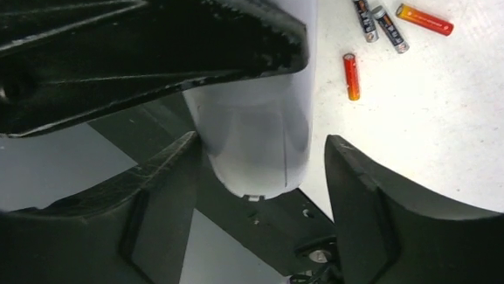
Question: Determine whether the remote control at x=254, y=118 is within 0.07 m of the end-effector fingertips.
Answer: yep

